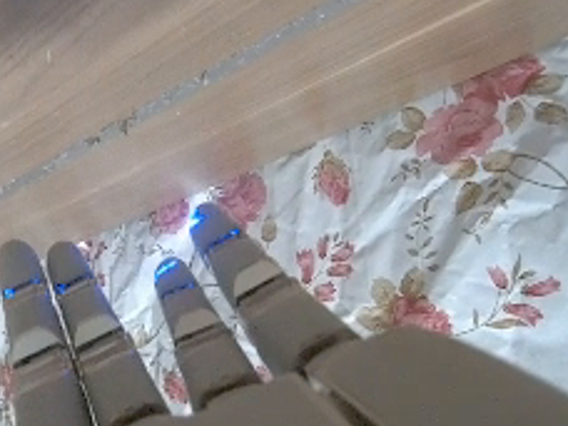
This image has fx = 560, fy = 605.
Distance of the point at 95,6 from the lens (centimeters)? 21.8 cm or so.
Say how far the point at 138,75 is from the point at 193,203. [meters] It's about 0.340 m.
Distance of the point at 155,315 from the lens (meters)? Approximately 0.647 m.
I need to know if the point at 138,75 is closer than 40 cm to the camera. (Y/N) Y
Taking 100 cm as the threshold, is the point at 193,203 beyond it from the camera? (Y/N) N
